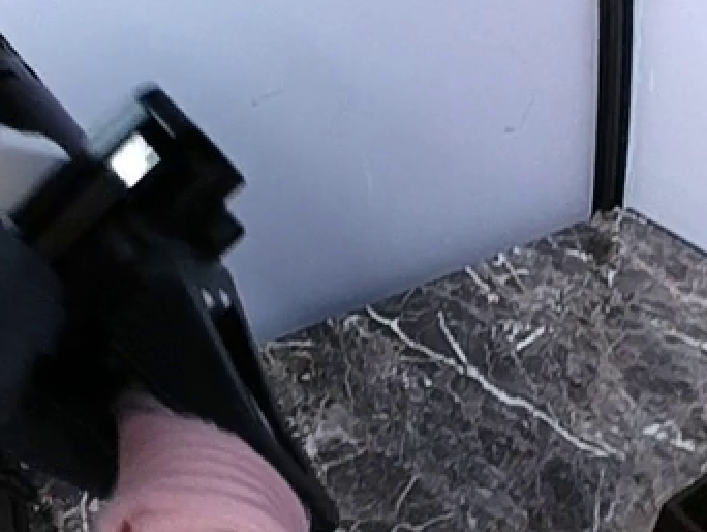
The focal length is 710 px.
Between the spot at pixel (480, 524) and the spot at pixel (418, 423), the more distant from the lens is the spot at pixel (418, 423).
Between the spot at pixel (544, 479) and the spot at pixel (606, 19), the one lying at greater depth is the spot at pixel (606, 19).
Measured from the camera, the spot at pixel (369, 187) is 70.1 centimetres away.
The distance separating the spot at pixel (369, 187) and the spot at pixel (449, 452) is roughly 28.7 centimetres.
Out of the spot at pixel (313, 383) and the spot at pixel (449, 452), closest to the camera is the spot at pixel (449, 452).
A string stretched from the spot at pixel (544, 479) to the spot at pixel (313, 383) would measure 21.7 centimetres.
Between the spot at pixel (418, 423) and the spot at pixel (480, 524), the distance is 11.0 centimetres.
